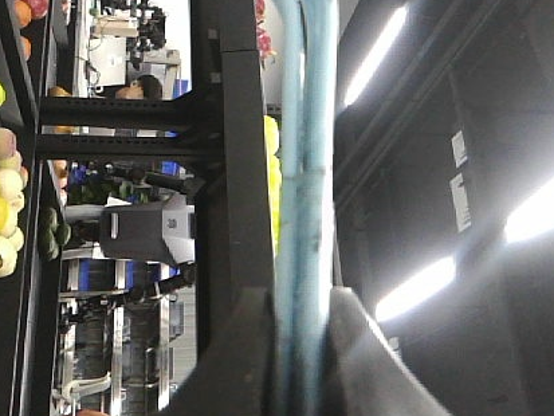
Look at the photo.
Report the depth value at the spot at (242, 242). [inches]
About 60.4 inches.
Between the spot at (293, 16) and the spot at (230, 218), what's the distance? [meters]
About 1.413 meters.
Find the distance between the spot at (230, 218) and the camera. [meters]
About 1.540 meters.
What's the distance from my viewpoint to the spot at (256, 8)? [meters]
About 1.825 meters.
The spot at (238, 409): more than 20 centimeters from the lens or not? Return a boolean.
False
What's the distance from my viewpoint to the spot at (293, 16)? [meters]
About 0.133 meters.
